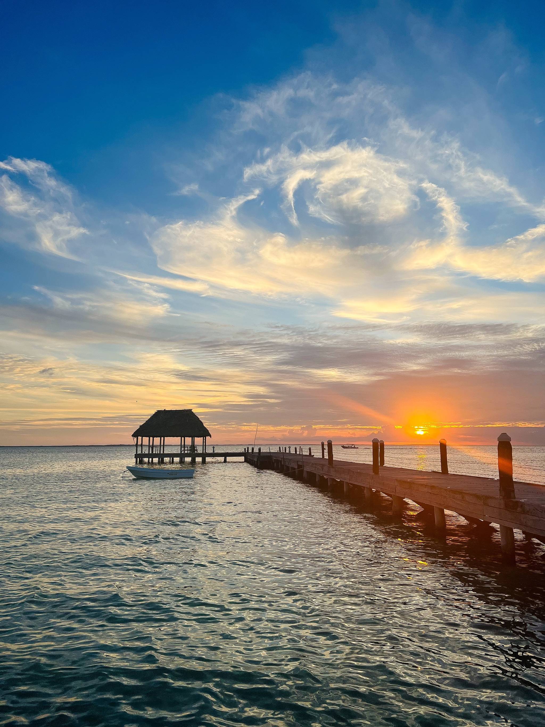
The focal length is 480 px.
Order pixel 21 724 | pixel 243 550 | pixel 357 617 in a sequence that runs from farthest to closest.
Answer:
pixel 243 550, pixel 357 617, pixel 21 724

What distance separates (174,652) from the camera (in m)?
6.97

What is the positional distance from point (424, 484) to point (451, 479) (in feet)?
10.7

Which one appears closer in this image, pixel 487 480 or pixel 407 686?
pixel 407 686

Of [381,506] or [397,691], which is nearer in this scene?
[397,691]

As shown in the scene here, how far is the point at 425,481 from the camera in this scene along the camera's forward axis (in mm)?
16969

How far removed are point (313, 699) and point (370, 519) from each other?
1533 cm

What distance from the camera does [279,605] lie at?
886 cm

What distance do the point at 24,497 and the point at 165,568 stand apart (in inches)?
909

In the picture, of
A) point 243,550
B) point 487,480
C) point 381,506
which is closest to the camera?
point 243,550

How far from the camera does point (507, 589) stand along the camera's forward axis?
393 inches

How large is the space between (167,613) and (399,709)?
4724 mm

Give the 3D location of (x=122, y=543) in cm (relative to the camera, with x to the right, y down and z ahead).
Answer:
(-482, 577, 1526)

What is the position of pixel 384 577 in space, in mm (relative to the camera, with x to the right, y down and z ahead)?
(2565, 4905, 10930)

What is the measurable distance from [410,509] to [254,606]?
16.9m

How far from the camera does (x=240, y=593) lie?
9641 mm

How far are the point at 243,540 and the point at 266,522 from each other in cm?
355

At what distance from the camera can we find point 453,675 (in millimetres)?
6141

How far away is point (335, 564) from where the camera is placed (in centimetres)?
1202

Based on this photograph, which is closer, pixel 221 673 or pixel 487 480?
pixel 221 673

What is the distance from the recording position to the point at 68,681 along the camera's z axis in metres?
6.16

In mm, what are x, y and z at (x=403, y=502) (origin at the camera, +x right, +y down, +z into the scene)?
(6137, 6479, 22281)

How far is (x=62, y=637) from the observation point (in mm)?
7645
